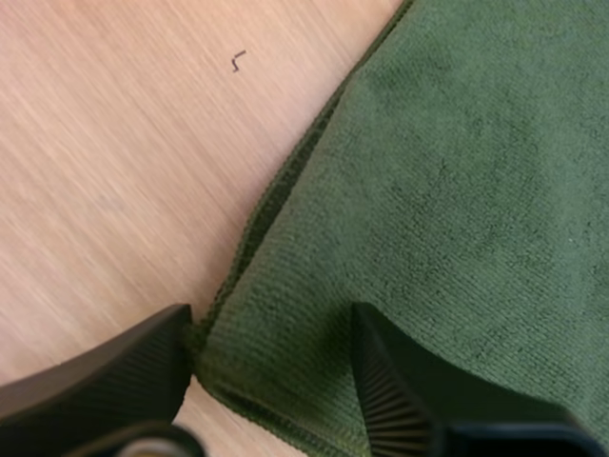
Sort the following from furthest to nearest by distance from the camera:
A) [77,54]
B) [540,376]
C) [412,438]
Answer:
[540,376] > [77,54] > [412,438]

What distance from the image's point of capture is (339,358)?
0.384ft

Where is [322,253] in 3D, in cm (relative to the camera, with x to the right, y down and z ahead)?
(0.3, 0.9, 11.8)

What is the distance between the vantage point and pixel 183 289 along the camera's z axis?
12.2cm

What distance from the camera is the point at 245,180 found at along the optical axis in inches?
5.18

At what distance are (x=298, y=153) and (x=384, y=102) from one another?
0.04 meters

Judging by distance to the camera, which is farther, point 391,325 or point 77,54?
point 77,54

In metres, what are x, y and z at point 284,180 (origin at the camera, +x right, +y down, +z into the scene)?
(-0.009, -0.016, 0.126)

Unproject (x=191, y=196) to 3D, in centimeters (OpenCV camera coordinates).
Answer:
(-4.1, -1.0, 12.6)

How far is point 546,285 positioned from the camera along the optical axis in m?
0.15

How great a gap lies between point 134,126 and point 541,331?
17.0cm

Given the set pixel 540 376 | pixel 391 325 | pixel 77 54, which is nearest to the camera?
pixel 391 325

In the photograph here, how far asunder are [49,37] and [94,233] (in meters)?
0.06

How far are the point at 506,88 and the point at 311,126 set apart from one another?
0.297 feet

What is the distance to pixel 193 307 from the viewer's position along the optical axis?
12.3 cm

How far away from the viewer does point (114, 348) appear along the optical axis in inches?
3.17

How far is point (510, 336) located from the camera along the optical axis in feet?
0.47

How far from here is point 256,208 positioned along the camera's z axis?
5.02 inches

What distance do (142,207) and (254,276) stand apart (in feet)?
0.15

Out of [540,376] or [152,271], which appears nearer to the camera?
[152,271]

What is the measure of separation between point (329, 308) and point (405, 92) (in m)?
0.09

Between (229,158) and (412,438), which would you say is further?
(229,158)

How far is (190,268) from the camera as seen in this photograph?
4.87 inches
